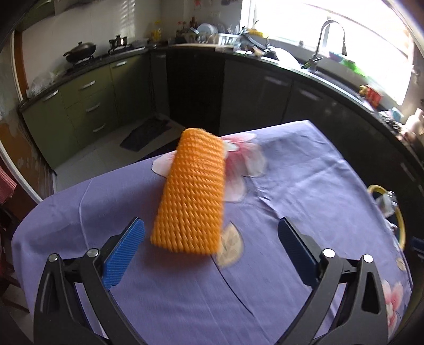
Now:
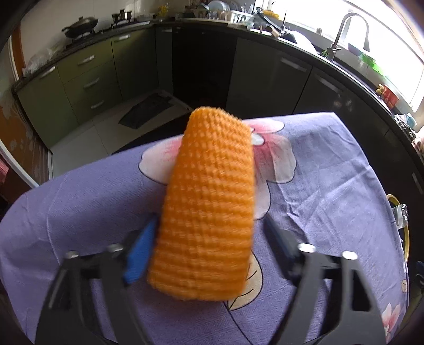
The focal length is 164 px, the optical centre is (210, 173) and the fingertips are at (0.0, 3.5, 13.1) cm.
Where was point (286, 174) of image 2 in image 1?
[257, 170]
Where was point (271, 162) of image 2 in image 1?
[244, 162]
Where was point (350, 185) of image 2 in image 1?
[320, 176]
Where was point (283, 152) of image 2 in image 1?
[254, 155]
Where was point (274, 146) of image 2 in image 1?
[246, 150]
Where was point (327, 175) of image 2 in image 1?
[296, 169]
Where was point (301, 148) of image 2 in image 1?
[270, 151]
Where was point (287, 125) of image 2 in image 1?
[258, 135]
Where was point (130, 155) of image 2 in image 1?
[136, 165]
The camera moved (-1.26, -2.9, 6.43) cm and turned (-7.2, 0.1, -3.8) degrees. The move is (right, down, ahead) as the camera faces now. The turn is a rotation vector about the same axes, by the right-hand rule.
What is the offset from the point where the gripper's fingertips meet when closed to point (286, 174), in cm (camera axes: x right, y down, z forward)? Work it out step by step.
In image 1: (257, 170)
Lens distortion: too large to triangulate
Estimated depth ≈ 16.4 cm
Right of the camera ≈ 8.2 cm
Down from the camera ≈ 0.0 cm
Offset = (right, down, depth) - fingertips = (8.2, 0.0, 16.4) - (0.0, 3.5, 13.1) = (8.2, -3.5, 3.3) cm
Is that point where the fingertips would close? no
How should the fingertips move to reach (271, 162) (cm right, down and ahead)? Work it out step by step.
In image 1: (244, 162)
Lens distortion: too large to triangulate
Estimated depth ≈ 16.0 cm
Right of the camera ≈ 6.3 cm
Down from the camera ≈ -1.1 cm
Offset = (right, down, depth) - fingertips = (6.3, -1.1, 16.0) - (0.0, 3.5, 13.1) = (6.3, -4.6, 2.9) cm
Is that point where the fingertips would close? no
